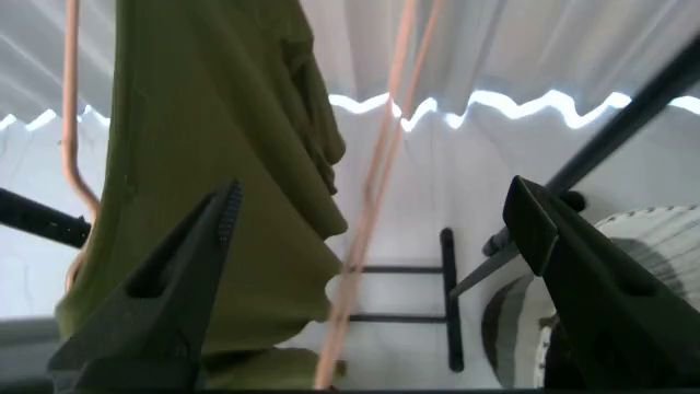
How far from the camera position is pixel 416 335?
3.273 ft

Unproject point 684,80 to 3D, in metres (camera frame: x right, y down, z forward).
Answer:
(0.207, -0.068, 0.213)

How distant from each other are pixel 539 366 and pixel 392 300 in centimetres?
52.4

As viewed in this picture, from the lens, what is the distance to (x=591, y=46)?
1.002 metres

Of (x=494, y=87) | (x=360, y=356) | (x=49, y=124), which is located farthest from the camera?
(x=49, y=124)

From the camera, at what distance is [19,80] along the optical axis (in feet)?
4.032

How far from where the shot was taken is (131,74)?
0.829ft

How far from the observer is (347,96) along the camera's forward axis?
128.1 centimetres

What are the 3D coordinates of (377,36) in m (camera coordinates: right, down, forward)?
(0.094, -0.452, 1.027)

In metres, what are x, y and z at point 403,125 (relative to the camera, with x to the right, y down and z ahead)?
(0.204, -0.240, 1.262)

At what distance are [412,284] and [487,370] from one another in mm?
299

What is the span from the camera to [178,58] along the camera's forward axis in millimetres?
286

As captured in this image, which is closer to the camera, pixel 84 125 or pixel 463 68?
pixel 463 68

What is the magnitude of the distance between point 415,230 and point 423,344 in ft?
1.096

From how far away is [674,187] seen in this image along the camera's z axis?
3.555 ft

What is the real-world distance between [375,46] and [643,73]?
829 mm

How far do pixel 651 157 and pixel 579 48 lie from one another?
1.463 ft

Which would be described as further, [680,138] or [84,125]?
[84,125]

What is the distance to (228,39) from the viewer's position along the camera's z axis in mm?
319

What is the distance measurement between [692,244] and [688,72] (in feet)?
2.267

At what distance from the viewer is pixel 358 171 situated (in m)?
1.216

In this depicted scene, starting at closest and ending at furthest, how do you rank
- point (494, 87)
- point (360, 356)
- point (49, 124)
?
1. point (360, 356)
2. point (494, 87)
3. point (49, 124)
